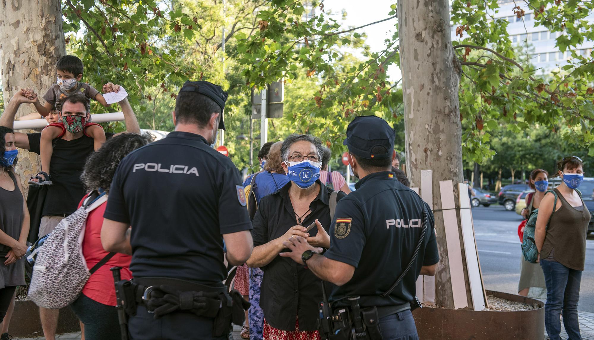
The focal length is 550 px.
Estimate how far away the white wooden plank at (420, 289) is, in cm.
596.9
